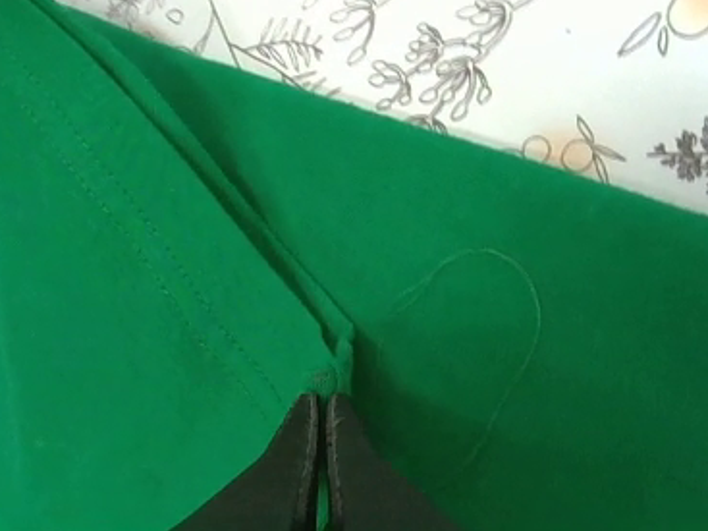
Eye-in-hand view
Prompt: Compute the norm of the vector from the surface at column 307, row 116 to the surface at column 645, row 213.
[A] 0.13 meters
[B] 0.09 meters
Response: B

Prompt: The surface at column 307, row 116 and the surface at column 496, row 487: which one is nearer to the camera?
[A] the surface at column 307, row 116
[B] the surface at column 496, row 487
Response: B

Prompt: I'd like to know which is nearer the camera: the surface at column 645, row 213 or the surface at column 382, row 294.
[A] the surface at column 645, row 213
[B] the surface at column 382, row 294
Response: A

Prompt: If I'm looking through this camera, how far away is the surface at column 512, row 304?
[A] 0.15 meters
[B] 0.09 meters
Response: A

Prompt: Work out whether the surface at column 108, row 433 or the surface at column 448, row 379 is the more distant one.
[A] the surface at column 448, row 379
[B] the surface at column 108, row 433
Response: B

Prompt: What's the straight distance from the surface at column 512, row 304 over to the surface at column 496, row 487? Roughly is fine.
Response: 0.04 meters

